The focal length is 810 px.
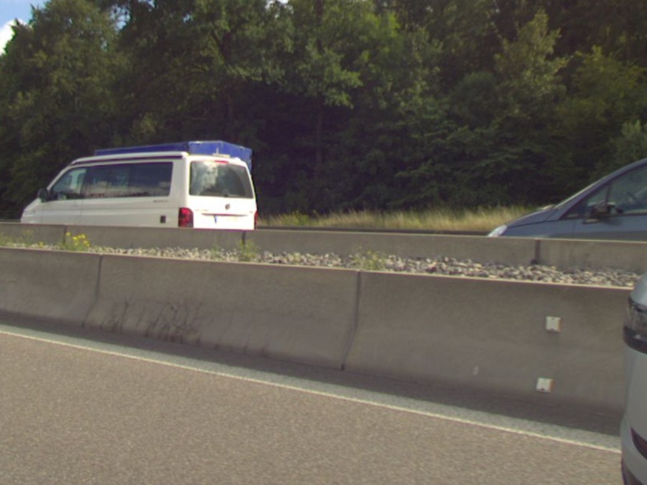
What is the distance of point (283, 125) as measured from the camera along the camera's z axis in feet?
189

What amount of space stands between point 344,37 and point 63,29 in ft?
95.5

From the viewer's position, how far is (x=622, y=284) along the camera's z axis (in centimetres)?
234

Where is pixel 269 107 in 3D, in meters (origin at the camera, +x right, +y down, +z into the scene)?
(-3.92, -9.41, 57.88)

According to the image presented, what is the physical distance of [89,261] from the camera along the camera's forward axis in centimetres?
906

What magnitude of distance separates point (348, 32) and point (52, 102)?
28785 mm

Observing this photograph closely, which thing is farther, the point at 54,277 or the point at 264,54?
the point at 264,54

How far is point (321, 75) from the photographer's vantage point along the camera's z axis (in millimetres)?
48528

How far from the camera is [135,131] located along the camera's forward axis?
60.1 metres

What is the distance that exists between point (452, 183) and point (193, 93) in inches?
925

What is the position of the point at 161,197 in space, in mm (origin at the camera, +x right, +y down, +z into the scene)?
(-2508, -674, 12379)

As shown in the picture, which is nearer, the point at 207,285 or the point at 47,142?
the point at 207,285

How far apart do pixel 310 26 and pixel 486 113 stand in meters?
13.0

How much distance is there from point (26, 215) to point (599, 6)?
52827 mm

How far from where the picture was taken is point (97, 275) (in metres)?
8.96

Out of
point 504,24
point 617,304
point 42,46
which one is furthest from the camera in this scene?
point 42,46

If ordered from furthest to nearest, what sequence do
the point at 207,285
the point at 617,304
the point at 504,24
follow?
the point at 504,24 > the point at 207,285 > the point at 617,304

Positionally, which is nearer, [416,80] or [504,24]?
[416,80]

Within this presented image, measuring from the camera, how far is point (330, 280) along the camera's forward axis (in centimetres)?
707

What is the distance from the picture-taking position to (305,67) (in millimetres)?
47625

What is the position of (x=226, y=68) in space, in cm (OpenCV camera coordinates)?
(-630, -1097, 5189)

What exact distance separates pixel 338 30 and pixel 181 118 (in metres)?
13.0

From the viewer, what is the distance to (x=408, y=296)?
662cm
